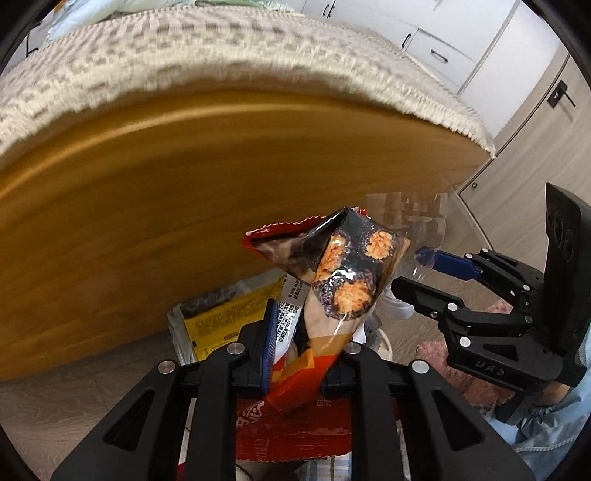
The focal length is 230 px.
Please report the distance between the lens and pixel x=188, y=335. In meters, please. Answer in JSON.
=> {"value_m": 0.242}
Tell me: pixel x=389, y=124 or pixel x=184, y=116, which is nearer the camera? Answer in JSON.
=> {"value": "pixel x=184, y=116"}
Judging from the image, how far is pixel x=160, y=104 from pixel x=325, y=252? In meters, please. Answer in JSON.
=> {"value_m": 0.092}
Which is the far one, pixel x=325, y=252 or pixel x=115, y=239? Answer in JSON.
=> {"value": "pixel x=115, y=239"}
